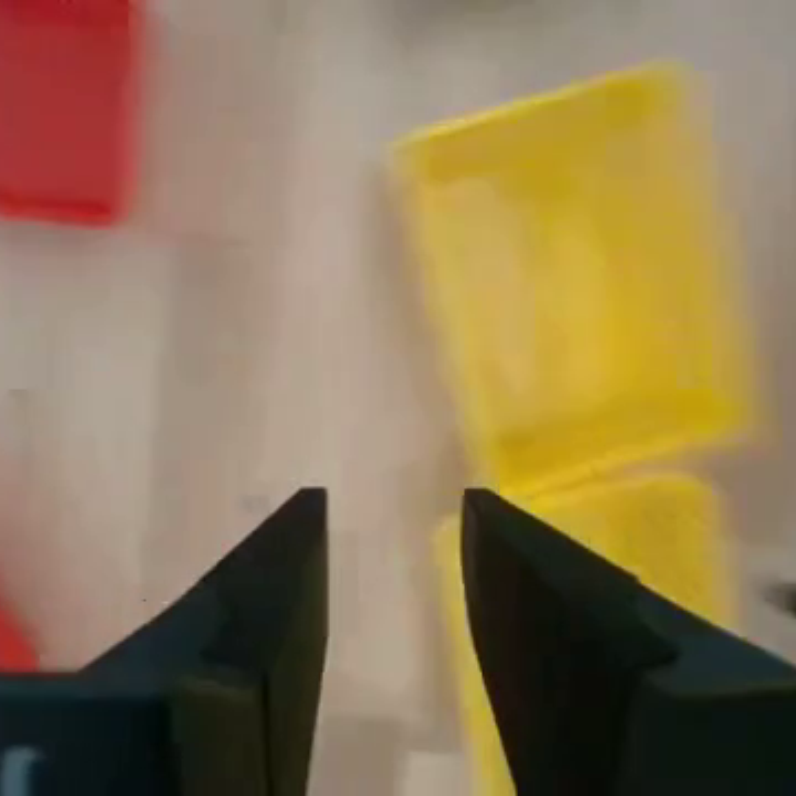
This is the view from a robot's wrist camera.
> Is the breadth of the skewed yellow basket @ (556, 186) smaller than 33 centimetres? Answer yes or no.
Yes.
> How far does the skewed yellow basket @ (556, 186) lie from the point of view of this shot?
32.8 centimetres.
